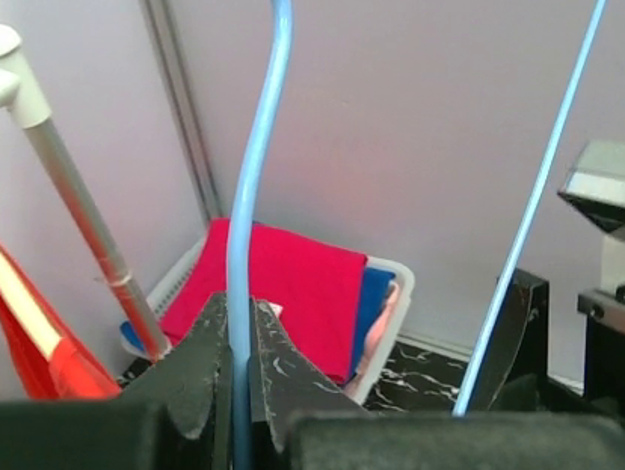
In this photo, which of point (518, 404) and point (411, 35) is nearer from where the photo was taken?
point (518, 404)

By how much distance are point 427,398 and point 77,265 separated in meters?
0.487

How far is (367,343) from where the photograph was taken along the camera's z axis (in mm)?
746

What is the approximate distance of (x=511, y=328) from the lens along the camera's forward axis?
0.838ft

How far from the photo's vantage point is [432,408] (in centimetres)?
76.5

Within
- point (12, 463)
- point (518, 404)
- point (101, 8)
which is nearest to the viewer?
point (12, 463)

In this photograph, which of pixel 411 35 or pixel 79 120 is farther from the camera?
pixel 79 120

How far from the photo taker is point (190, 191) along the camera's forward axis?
0.919 m

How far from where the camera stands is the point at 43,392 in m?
0.495

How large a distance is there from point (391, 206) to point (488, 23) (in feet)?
0.881

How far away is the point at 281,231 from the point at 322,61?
247 mm

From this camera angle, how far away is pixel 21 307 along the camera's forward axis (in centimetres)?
30.0

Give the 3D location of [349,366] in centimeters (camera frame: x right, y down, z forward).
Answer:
(4.3, 15.8, 71.6)

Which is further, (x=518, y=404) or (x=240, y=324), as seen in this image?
(x=518, y=404)

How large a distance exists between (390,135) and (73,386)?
0.540 metres

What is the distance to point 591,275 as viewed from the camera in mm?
722

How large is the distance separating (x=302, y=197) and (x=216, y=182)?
15.4 cm

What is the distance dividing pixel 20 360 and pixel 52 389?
1.68 inches

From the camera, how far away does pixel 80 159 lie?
716mm

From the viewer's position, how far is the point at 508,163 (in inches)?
27.00

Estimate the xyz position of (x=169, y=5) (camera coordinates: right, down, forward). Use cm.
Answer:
(-18.9, -30.4, 76.3)

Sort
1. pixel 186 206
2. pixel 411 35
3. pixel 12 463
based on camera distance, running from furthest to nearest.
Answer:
pixel 186 206
pixel 411 35
pixel 12 463

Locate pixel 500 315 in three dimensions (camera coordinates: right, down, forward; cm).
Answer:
(8.0, 3.4, 26.1)
